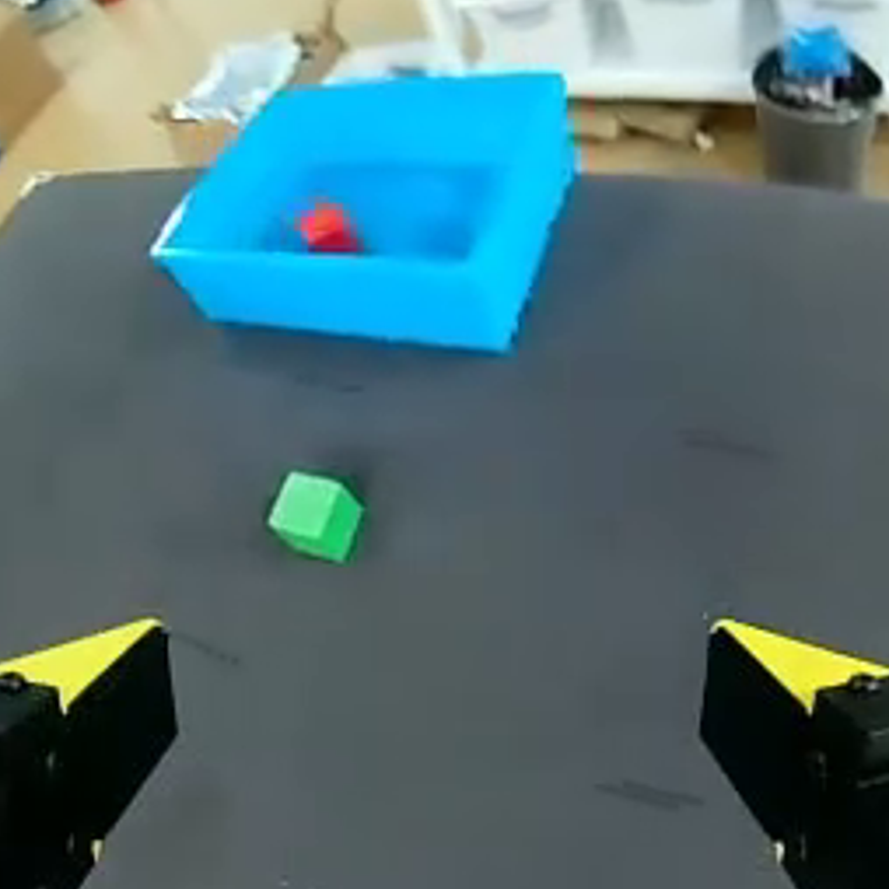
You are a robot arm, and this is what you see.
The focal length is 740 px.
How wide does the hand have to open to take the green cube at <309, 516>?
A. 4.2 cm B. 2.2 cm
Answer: A
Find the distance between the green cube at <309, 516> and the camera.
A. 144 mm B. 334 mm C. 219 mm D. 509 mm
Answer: B
